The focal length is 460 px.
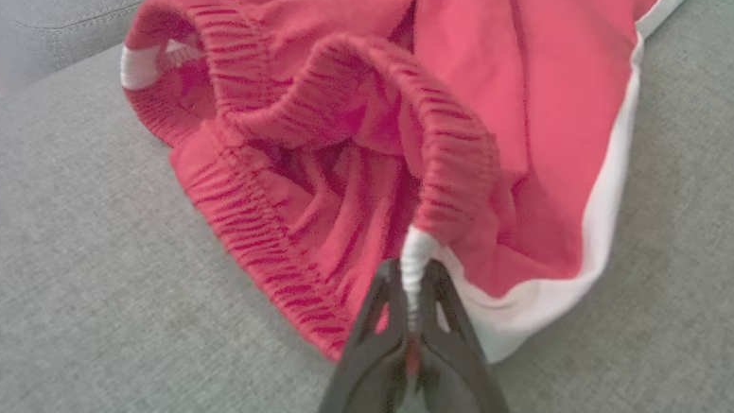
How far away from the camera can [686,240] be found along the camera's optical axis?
5.02 inches

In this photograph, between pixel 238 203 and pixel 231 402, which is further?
pixel 238 203

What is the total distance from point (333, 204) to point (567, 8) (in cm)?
11.8

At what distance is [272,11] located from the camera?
14.6 centimetres

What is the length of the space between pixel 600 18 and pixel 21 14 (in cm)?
51.3

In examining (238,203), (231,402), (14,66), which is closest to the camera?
(231,402)

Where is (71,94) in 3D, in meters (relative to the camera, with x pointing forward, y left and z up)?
(0.240, 0.144, 0.054)

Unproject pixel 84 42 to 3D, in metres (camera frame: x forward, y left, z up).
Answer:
(0.439, 0.250, 0.146)

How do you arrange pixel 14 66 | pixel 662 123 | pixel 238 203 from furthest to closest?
1. pixel 14 66
2. pixel 662 123
3. pixel 238 203

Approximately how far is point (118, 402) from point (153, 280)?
36 millimetres

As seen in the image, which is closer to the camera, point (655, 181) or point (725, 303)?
point (725, 303)

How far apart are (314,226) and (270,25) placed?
0.063 meters

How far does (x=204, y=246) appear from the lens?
0.146 meters

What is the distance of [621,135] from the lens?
135mm

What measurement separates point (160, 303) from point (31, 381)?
0.036 m

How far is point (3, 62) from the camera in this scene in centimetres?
50.7

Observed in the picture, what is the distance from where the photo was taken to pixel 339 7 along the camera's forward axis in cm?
15.9

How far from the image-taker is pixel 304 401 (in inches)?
4.30

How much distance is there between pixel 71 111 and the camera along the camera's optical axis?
0.737 feet

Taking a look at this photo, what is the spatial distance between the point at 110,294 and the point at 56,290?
0.73 inches

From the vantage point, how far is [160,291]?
0.137 metres

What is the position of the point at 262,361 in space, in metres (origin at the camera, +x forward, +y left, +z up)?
(0.117, 0.026, -0.039)
